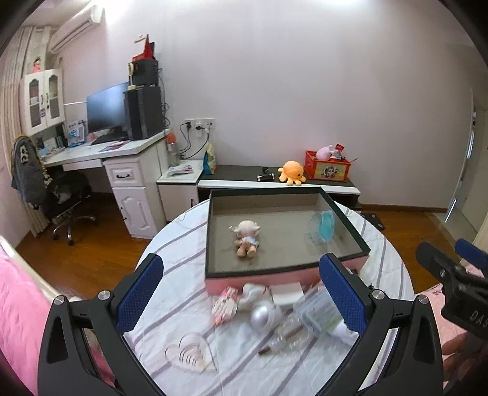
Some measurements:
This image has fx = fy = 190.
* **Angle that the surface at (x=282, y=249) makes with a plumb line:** 90°
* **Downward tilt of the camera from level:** 32°
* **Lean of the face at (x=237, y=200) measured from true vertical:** 11°
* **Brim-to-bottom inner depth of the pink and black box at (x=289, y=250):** 5 cm
